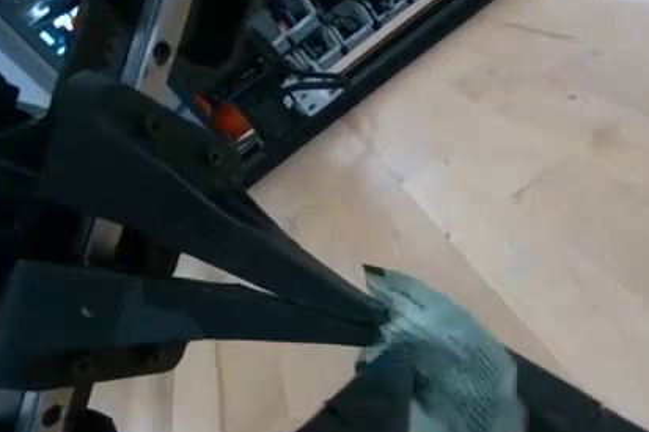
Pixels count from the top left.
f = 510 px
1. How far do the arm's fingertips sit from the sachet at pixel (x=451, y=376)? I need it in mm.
Close to 12 millimetres.
